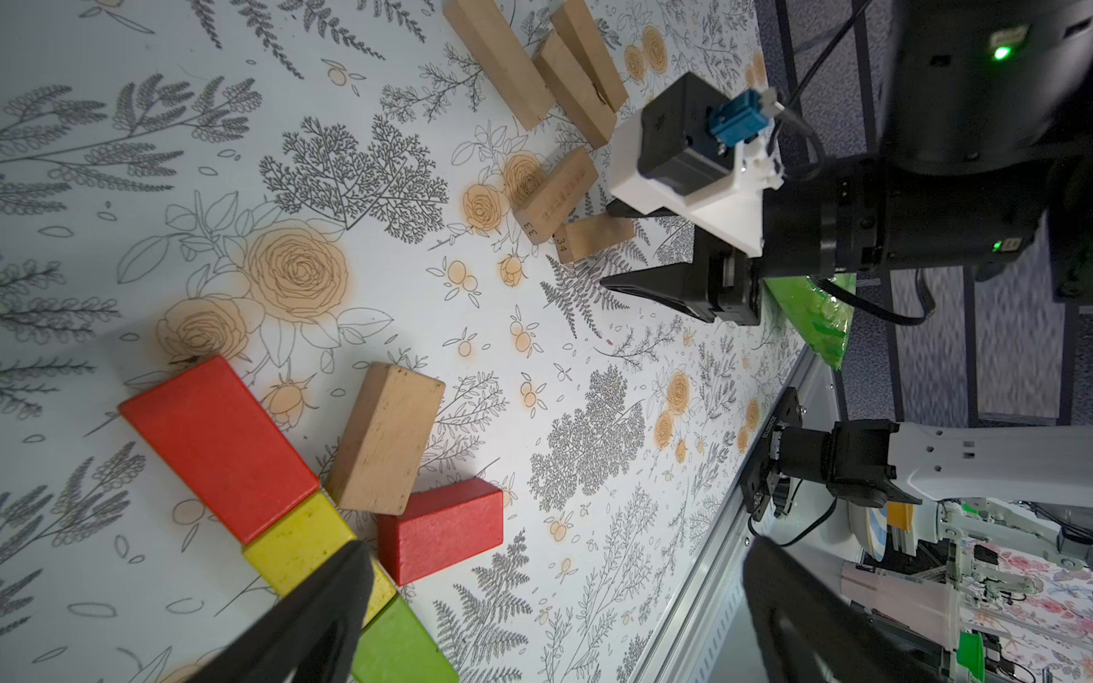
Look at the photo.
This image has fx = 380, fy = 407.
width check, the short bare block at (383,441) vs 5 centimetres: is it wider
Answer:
no
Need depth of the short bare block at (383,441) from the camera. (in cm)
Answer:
17.0 centimetres
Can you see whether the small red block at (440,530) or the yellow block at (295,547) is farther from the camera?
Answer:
the small red block
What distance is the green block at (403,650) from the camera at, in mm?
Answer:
174 millimetres
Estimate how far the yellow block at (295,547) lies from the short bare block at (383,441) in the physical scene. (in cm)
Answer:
4.6 centimetres
